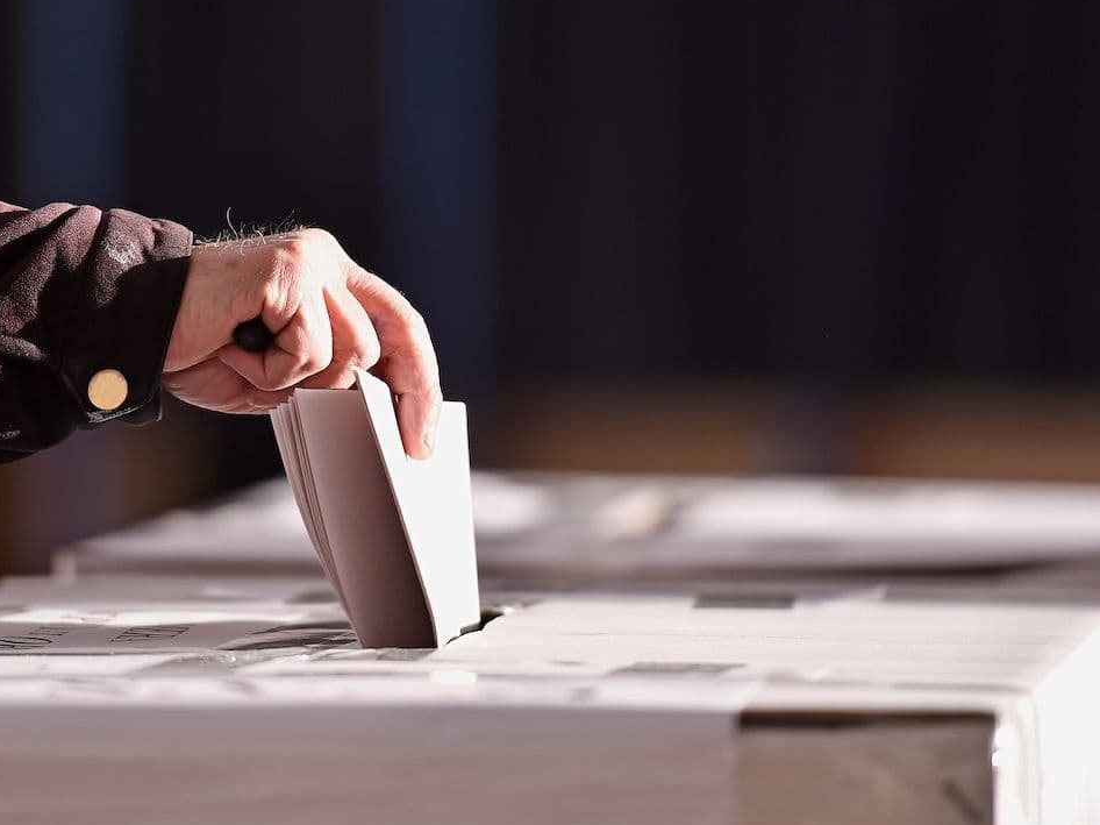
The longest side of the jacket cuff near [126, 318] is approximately 0.10 m.
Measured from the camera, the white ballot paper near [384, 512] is 1.54 m away.
